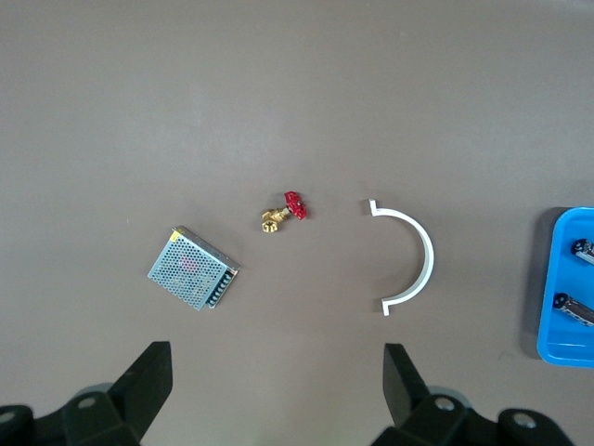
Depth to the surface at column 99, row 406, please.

10.3 centimetres

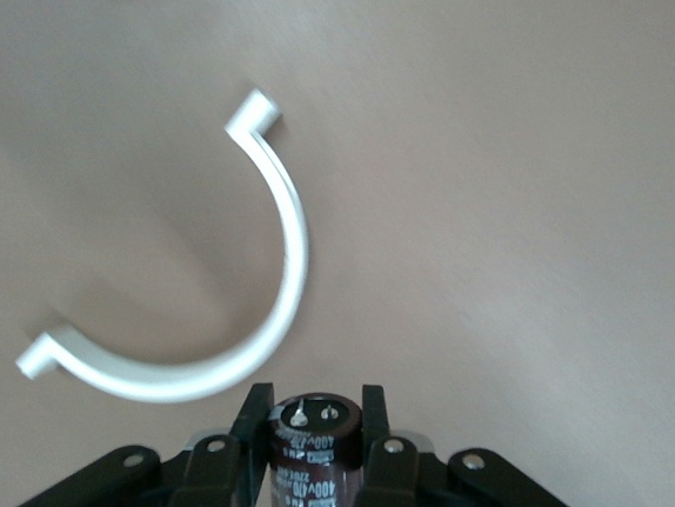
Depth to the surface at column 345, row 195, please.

25.1 centimetres

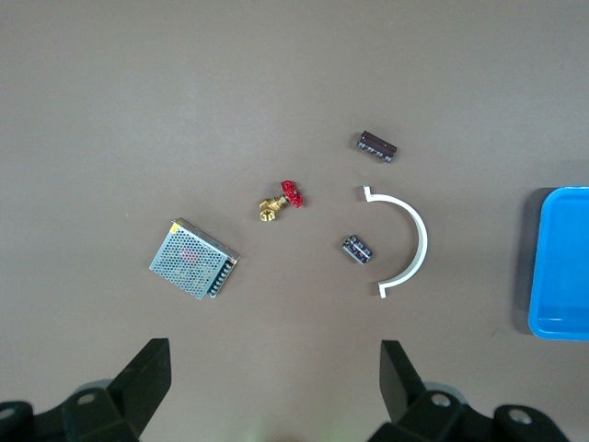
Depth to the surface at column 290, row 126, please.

60.9 centimetres

